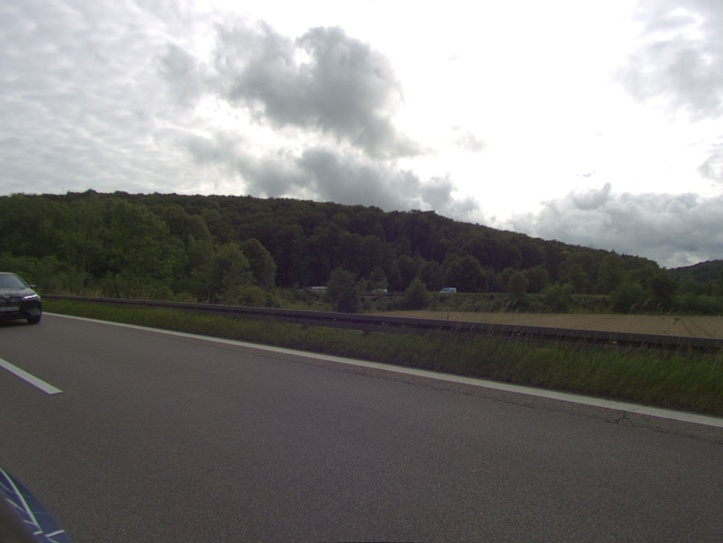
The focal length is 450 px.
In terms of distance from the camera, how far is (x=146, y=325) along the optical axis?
553 inches

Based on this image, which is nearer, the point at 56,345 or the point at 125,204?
the point at 56,345

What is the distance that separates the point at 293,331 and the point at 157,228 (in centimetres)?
7293

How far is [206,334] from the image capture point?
11.7 m

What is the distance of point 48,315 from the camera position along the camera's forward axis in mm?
19234

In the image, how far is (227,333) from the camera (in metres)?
11.1

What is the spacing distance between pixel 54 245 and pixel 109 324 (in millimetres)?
71861

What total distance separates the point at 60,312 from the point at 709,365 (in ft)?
74.2

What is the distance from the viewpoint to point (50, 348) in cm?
972

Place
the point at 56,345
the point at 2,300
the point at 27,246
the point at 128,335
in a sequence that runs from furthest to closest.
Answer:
1. the point at 27,246
2. the point at 2,300
3. the point at 128,335
4. the point at 56,345

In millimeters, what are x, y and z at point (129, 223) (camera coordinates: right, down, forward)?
(-37010, -7436, 73036)

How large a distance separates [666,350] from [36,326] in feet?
54.4

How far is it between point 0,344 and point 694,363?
43.6ft

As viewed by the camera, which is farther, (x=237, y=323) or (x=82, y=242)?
(x=82, y=242)

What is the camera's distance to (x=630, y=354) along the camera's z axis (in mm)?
5419

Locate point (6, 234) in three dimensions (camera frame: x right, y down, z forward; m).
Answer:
(-54.94, -5.63, 71.67)

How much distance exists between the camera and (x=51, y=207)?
7503 centimetres

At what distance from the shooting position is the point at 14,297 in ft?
55.0

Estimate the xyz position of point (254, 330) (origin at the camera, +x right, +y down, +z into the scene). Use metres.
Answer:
(-2.45, 1.31, 10.48)

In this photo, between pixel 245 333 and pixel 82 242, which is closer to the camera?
pixel 245 333

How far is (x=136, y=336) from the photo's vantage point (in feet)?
37.9

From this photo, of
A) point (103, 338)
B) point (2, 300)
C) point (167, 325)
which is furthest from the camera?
point (2, 300)

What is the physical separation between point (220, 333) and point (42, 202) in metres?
79.0
